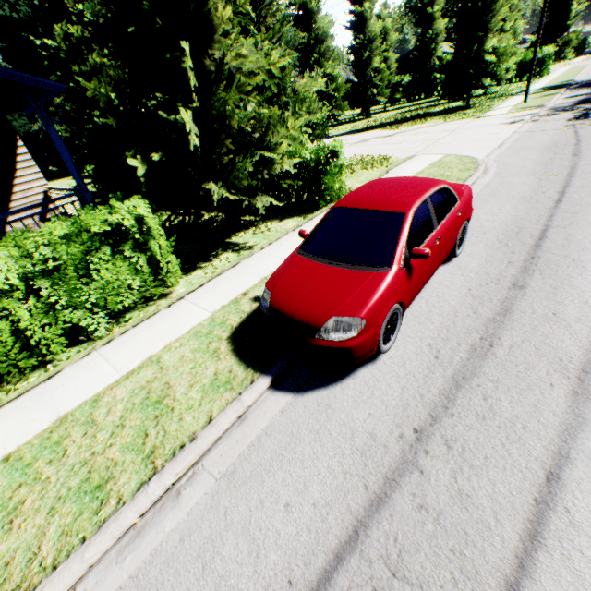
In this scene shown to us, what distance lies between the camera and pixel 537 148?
36.2ft

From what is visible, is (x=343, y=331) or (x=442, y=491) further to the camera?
(x=343, y=331)

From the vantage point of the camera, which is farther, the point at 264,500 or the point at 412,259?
the point at 412,259

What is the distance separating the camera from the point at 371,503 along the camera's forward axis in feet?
8.80

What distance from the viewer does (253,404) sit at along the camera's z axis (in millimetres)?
3832

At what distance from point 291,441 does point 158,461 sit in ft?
4.90

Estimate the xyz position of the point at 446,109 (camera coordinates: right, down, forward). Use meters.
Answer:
(13.37, -16.48, 26.17)

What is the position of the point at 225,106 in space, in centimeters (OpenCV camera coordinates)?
(-141, -381, 596)

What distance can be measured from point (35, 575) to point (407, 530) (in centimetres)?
327

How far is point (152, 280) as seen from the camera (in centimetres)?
644

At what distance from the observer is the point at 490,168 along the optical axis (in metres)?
10.1

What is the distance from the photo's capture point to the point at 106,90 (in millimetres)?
5789

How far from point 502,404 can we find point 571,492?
0.88 metres

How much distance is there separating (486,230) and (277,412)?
605cm

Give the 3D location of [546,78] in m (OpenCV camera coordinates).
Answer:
(27.39, -23.66, 32.28)

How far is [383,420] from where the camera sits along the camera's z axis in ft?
10.9

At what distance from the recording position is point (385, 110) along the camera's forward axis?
37.1 metres

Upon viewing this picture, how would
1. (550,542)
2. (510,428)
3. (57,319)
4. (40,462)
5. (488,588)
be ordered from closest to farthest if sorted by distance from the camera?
(488,588)
(550,542)
(510,428)
(40,462)
(57,319)

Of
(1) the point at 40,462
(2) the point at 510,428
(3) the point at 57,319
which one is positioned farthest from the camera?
(3) the point at 57,319

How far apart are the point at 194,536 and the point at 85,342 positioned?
4.42 metres

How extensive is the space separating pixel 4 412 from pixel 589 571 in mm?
6825

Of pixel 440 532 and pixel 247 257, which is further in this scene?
pixel 247 257

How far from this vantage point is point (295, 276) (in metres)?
4.27
